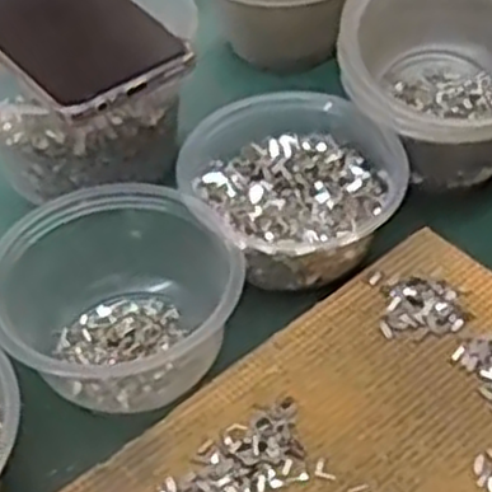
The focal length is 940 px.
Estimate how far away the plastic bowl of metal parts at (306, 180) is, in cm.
48.8
